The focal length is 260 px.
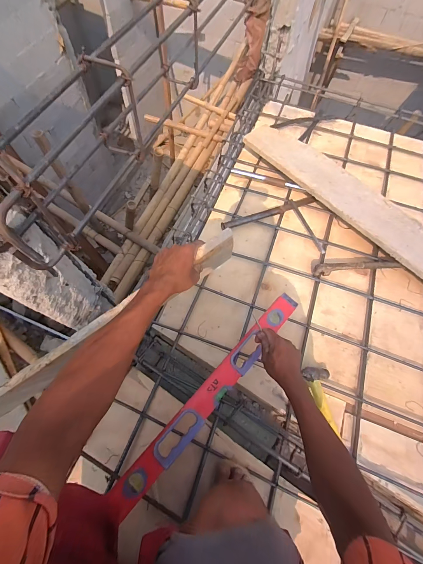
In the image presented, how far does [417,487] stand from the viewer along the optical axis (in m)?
0.60

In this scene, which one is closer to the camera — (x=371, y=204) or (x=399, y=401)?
(x=399, y=401)

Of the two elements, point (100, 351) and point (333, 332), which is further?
point (333, 332)

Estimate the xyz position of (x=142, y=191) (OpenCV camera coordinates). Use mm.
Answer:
(-486, -636, 1847)

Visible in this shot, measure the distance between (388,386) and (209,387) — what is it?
0.47 metres

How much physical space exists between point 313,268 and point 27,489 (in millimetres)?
797

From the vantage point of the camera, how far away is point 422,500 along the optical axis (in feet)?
1.94

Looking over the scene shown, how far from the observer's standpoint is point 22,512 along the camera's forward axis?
0.20m

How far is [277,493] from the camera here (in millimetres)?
582

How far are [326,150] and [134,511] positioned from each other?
1309 mm

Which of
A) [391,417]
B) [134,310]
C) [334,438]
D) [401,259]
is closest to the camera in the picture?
[134,310]

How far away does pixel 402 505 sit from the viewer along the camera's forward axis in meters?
0.61

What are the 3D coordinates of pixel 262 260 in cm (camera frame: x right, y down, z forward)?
(16.0, -6.8, 83.3)

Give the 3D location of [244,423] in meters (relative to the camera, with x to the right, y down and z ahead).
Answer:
(0.086, 0.363, 0.678)

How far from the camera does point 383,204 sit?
875 mm

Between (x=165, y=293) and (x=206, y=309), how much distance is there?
359 millimetres

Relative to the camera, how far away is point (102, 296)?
56.7cm

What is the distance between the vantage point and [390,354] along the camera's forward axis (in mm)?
725

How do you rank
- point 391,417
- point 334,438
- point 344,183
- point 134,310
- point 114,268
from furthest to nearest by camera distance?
point 114,268
point 344,183
point 391,417
point 334,438
point 134,310

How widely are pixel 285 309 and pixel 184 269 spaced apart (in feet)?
1.13

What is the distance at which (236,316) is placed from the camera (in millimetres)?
747

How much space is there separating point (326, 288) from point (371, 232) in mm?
232

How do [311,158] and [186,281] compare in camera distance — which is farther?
[311,158]
